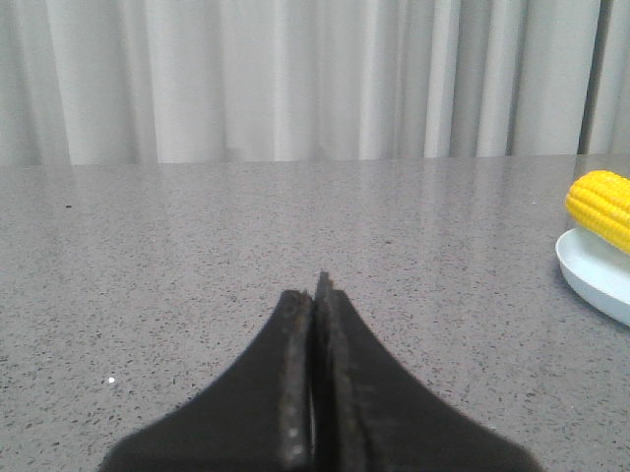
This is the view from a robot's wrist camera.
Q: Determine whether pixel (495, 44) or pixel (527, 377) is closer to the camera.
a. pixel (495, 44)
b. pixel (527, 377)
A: b. pixel (527, 377)
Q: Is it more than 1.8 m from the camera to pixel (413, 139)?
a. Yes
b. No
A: b. No
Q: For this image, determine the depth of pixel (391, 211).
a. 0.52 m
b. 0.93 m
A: a. 0.52 m
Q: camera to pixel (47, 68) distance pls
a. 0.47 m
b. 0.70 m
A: b. 0.70 m
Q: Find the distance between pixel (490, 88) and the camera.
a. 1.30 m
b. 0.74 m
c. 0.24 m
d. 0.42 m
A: b. 0.74 m
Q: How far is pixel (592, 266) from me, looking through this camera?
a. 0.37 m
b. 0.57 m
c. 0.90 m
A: a. 0.37 m
